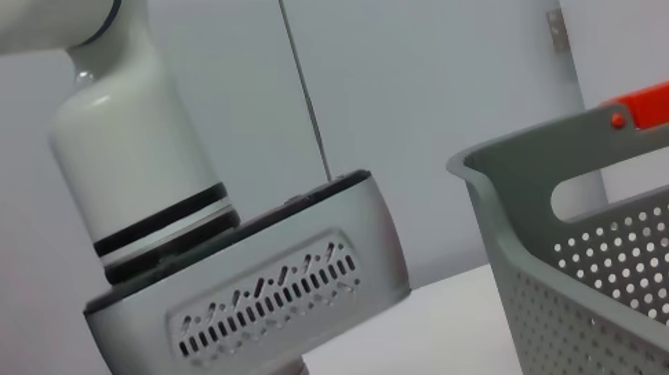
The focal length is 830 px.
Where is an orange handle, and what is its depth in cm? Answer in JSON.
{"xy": [664, 102], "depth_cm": 52.3}
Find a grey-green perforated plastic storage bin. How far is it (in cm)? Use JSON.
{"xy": [611, 301], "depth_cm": 33.3}
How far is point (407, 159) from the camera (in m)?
0.839
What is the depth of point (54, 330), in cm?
79.6
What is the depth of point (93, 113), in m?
0.374
